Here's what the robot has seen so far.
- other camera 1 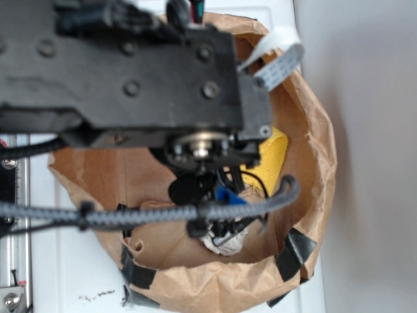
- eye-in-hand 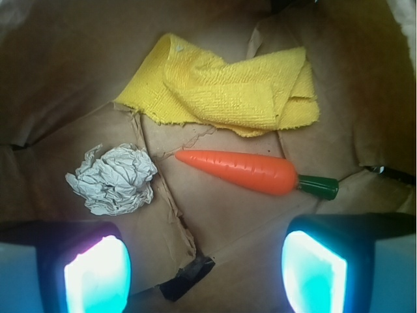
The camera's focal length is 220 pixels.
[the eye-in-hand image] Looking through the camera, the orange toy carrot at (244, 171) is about 0.17 metres away.
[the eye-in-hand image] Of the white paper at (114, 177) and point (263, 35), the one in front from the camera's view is the white paper at (114, 177).
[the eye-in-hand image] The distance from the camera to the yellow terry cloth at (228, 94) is 0.15 metres.
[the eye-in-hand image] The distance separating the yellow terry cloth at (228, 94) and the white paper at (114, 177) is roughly 0.10 metres.
